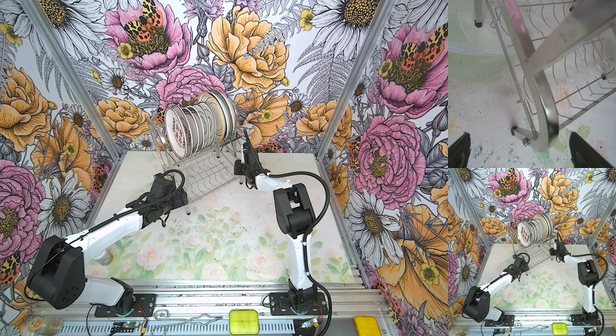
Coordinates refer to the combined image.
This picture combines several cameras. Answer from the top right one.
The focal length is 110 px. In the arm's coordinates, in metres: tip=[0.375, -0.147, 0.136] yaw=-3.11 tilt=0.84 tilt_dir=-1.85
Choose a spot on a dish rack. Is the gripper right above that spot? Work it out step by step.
Dish rack: pixel (547, 115)
Spot straight below the gripper: (498, 127)
Gap right in the image ≈ 0.020 m
Gap up in the image ≈ 0.019 m
Image right, in the arm's axes = (cos(yaw), sin(yaw)) = (cos(-3.11), sin(-3.11)) = (-1.000, -0.032)
Image up, in the arm's axes = (-sin(yaw), cos(yaw)) = (0.032, -1.000)
Move = gap right · image right + gap up · image up = 0.020 · (-1.000, -0.032) + 0.019 · (0.032, -1.000) = (-0.019, -0.020) m
Target = tip + move = (0.375, -0.147) + (-0.019, -0.020) = (0.356, -0.167) m
Length of the move = √((-0.019)² + (-0.020)²) = 0.028 m
Lined up (within 0.02 m)? 0.028 ≥ 0.02, so no
